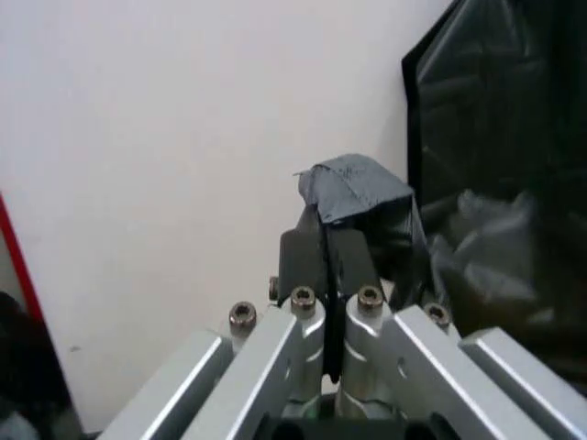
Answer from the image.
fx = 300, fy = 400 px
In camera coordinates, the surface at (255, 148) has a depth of 43.6 cm.
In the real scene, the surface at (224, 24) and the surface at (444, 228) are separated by 38.2 cm, point to point.
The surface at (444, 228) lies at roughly 44.4 cm from the camera.
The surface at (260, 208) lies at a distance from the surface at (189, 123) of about 13.7 cm.
